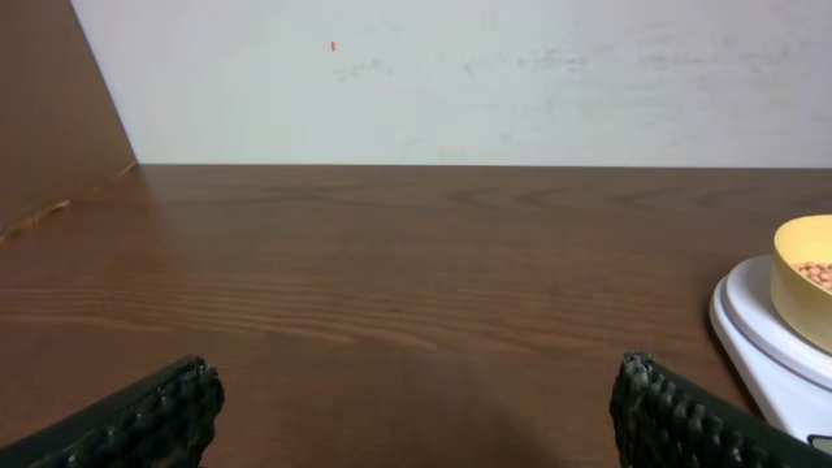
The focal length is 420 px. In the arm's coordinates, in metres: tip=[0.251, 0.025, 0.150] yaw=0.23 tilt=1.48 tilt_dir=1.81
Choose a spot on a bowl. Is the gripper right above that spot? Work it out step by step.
Bowl: at (801, 299)
Spot straight below the gripper: below the image
Gap right in the image ≈ 0.235 m
Gap up in the image ≈ 0.138 m
Image right, in the arm's axes = (cos(yaw), sin(yaw)) = (cos(0.23), sin(0.23)) = (0.974, 0.228)
Image up, in the arm's axes = (-sin(yaw), cos(yaw)) = (-0.228, 0.974)
Move = gap right × image right + gap up × image up = 0.235 × (0.974, 0.228) + 0.138 × (-0.228, 0.974) = (0.197, 0.188) m
Target = tip + move = (0.251, 0.025) + (0.197, 0.188) = (0.448, 0.213) m
Distance to move = √(0.197² + 0.188²) = 0.272 m
Lined up (within 0.02 m)? 0.272 ≥ 0.02, so no
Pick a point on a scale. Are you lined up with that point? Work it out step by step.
Scale: at (784, 365)
Spot straight below the gripper: below the image
Gap right in the image ≈ 0.217 m
Gap up in the image ≈ 0.112 m
Image right, in the arm's axes = (cos(yaw), sin(yaw)) = (cos(0.23), sin(0.23)) = (0.974, 0.228)
Image up, in the arm's axes = (-sin(yaw), cos(yaw)) = (-0.228, 0.974)
Move = gap right × image right + gap up × image up = 0.217 × (0.974, 0.228) + 0.112 × (-0.228, 0.974) = (0.186, 0.159) m
Target = tip + move = (0.251, 0.025) + (0.186, 0.159) = (0.437, 0.184) m
Distance to move = √(0.186² + 0.159²) = 0.245 m
Lined up (within 0.02 m)? 0.245 ≥ 0.02, so no
